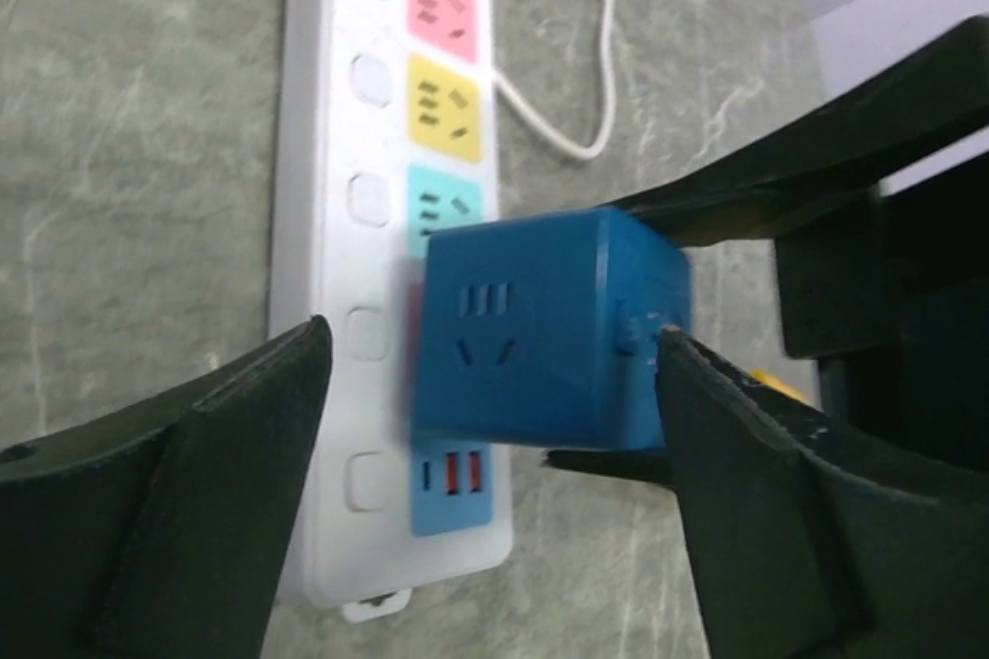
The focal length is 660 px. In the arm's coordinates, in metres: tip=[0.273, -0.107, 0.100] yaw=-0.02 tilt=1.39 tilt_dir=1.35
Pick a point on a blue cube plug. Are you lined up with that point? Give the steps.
Blue cube plug: pixel (548, 308)
Where the gripper would land if lowered straight down: (341, 380)
Offset right in the image ≈ 0.016 m
Offset up in the image ≈ 0.011 m
Image right, in the arm's axes = (cos(yaw), sin(yaw)) = (cos(-0.02), sin(-0.02)) = (1.000, -0.020)
Image up, in the arm's axes = (-sin(yaw), cos(yaw)) = (0.020, 1.000)
Move = offset right × image right + offset up × image up = 0.016 × (1.000, -0.020) + 0.011 × (0.020, 1.000) = (0.016, 0.011) m
New position = tip + move = (0.273, -0.107) + (0.016, 0.011) = (0.289, -0.096) m
Length of the move = √(0.016² + 0.011²) = 0.019 m
Lined up (within 0.02 m)? 0.019 < 0.02, so yes
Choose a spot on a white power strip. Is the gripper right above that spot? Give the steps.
White power strip: pixel (387, 163)
Where the gripper would land if lowered straight down: (341, 380)
Offset right in the image ≈ 0.004 m
Offset up in the image ≈ 0.072 m
Image right, in the arm's axes = (cos(yaw), sin(yaw)) = (cos(-0.02), sin(-0.02)) = (1.000, -0.020)
Image up, in the arm's axes = (-sin(yaw), cos(yaw)) = (0.020, 1.000)
Move = offset right × image right + offset up × image up = 0.004 × (1.000, -0.020) + 0.072 × (0.020, 1.000) = (0.005, 0.072) m
New position = tip + move = (0.273, -0.107) + (0.005, 0.072) = (0.278, -0.035) m
Length of the move = √(0.005² + 0.072²) = 0.072 m
Lined up (within 0.02 m)? 0.072 ≥ 0.02, so no
